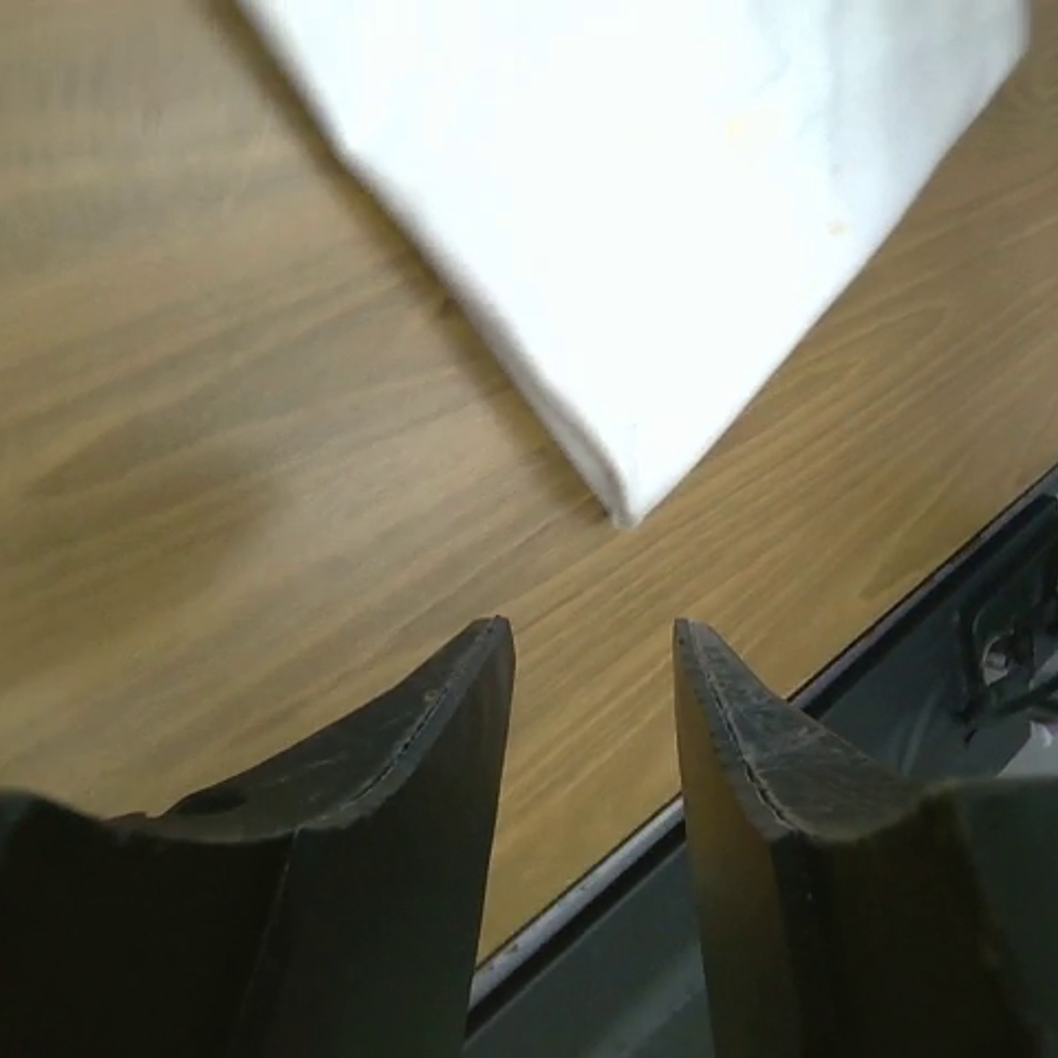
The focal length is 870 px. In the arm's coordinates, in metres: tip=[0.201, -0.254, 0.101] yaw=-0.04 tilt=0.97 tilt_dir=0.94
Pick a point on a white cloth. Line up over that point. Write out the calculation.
White cloth: at (642, 186)
Spot straight below the gripper: (376, 567)
Gap right in the picture ≈ 0.076 m
Gap up in the picture ≈ 0.102 m
Picture right, in the arm's axes = (cos(yaw), sin(yaw)) = (cos(-0.04), sin(-0.04)) = (0.999, -0.040)
Picture up, in the arm's axes = (-sin(yaw), cos(yaw)) = (0.040, 0.999)
Move = gap right · picture right + gap up · picture up = 0.076 · (0.999, -0.040) + 0.102 · (0.040, 0.999) = (0.080, 0.099) m
Target = tip + move = (0.201, -0.254) + (0.080, 0.099) = (0.281, -0.155) m
Length of the move = √(0.080² + 0.099²) = 0.127 m
Lined up before moving (within 0.02 m)? 0.127 ≥ 0.02, so no
